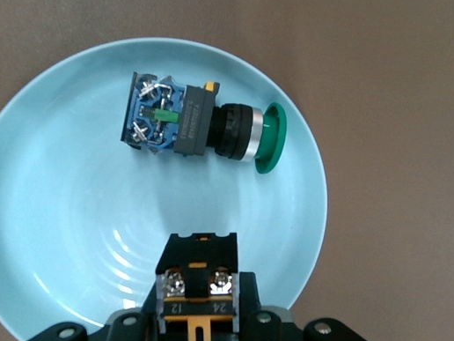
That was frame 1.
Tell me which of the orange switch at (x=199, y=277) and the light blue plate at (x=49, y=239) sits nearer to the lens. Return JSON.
{"answer": "orange switch"}
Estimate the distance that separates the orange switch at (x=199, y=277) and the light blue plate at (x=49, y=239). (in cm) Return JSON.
{"answer_cm": 10.5}
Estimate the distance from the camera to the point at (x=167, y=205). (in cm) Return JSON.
{"answer_cm": 19.4}
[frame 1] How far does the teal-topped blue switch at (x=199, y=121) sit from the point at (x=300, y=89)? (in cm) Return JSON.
{"answer_cm": 7.5}
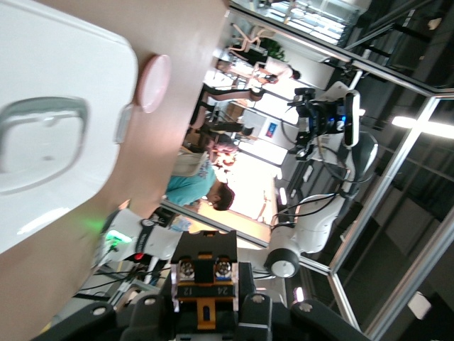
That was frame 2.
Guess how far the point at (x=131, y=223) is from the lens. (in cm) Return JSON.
{"answer_cm": 95.8}
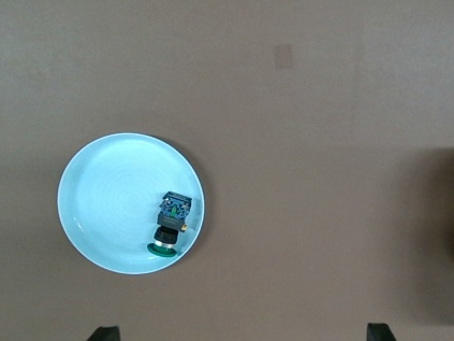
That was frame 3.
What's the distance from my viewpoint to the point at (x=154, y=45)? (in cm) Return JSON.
{"answer_cm": 52.9}
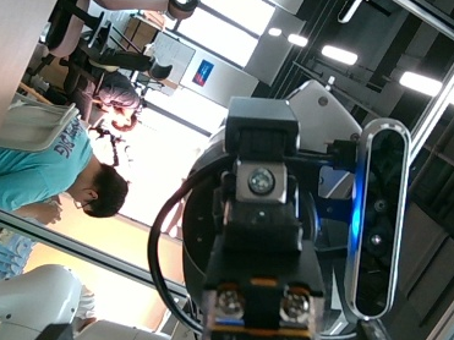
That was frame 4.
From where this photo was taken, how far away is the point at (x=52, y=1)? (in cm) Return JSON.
{"answer_cm": 121.1}
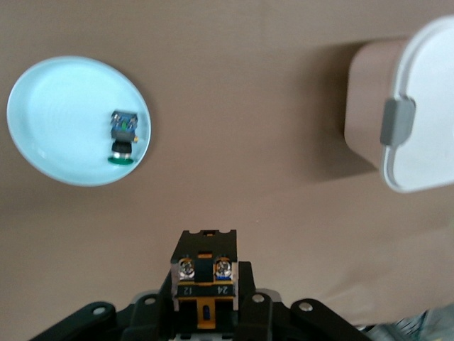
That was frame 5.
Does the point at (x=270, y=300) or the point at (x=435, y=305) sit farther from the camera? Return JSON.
{"answer": "point at (x=435, y=305)"}
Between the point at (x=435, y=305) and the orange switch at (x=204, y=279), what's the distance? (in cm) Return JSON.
{"answer_cm": 104.2}
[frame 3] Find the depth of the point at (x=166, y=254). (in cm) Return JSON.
{"answer_cm": 54.1}
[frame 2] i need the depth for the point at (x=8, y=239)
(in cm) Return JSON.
{"answer_cm": 27.5}
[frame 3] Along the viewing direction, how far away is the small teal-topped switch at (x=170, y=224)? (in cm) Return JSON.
{"answer_cm": 53.1}
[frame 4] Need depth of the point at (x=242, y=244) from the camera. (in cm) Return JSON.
{"answer_cm": 13.6}
